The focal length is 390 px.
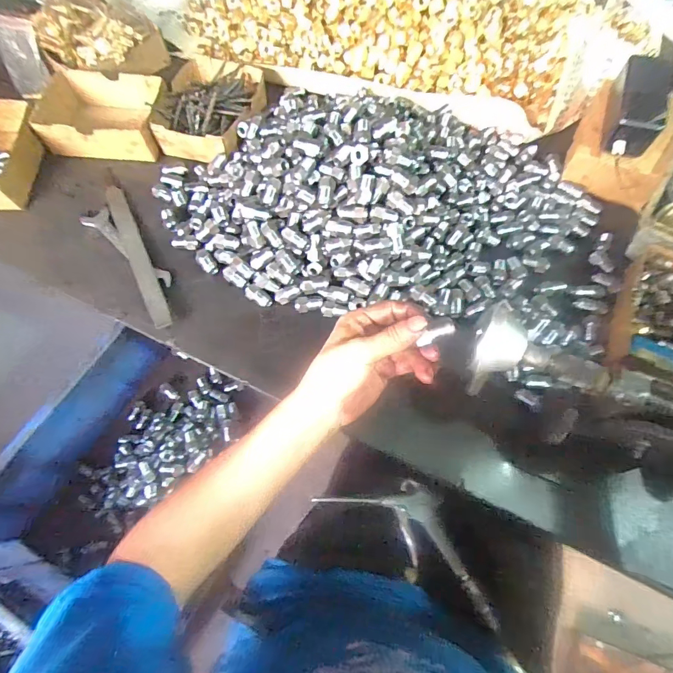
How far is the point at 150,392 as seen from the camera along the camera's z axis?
689 mm

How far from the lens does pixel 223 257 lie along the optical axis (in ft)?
1.710

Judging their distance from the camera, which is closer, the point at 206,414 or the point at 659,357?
the point at 659,357

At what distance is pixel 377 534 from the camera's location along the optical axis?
528 mm

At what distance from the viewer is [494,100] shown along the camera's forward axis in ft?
2.058

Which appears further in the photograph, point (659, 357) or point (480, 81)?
point (480, 81)

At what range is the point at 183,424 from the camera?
65.4 centimetres

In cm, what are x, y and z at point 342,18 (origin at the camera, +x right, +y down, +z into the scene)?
(1.0, -53.4, 66.2)

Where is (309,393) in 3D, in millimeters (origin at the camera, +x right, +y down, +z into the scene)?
(-21, 46, 317)

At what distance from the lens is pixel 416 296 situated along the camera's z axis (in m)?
0.476

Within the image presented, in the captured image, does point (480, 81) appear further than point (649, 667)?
No

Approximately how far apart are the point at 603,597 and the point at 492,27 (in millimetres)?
1176

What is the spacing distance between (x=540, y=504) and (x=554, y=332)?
0.197 metres

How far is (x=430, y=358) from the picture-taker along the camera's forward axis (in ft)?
1.045

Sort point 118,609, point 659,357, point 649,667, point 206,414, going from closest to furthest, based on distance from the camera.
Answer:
point 118,609
point 659,357
point 206,414
point 649,667

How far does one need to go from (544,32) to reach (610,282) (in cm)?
49.8

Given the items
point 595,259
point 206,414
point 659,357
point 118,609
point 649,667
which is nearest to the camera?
point 118,609

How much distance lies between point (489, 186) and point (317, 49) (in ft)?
1.266

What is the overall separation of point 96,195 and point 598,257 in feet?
2.329

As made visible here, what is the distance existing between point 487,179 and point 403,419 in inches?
14.64

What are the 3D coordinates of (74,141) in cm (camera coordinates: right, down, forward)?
(-39.4, -29.3, 59.4)

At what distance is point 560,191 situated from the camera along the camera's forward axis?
22.23 inches

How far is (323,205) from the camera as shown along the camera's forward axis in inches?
18.40
